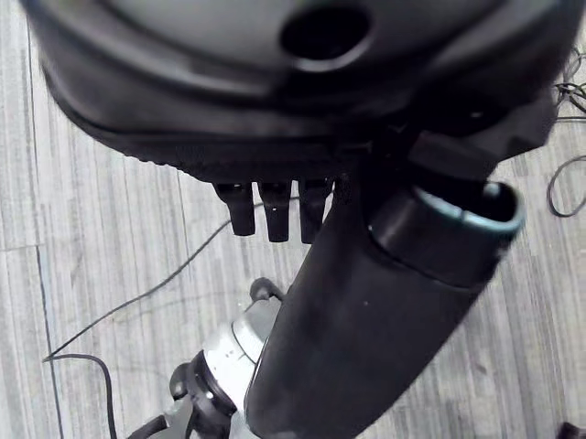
Looking at the point at column 66, row 281 and the point at column 320, row 424, what sits nearer the lens is the point at column 320, row 424.
The point at column 12, row 418 has a depth from the camera of 25.1 inches.
The point at column 506, row 176 has a depth from the camera of 27.6 inches.
The range from the camera to the point at column 50, row 315 is 25.6 inches.
The camera is separated from the point at column 331, row 277 by 5.7 inches.
